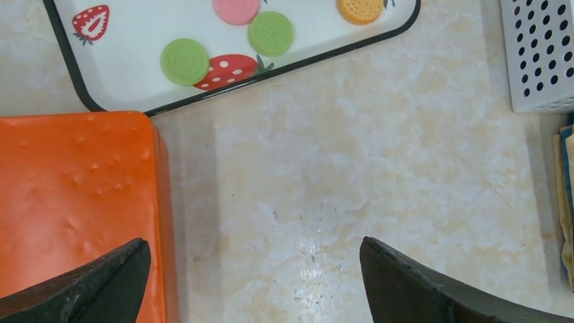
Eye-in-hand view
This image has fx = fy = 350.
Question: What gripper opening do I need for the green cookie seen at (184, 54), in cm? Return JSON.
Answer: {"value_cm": 4.5}

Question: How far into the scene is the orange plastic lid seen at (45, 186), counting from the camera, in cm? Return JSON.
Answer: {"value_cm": 24.7}

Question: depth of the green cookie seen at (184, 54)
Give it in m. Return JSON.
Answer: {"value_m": 0.334}

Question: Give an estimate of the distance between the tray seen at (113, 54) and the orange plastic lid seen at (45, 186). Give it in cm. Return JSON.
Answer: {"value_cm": 15.2}

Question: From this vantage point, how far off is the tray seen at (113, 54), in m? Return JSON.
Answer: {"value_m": 0.330}

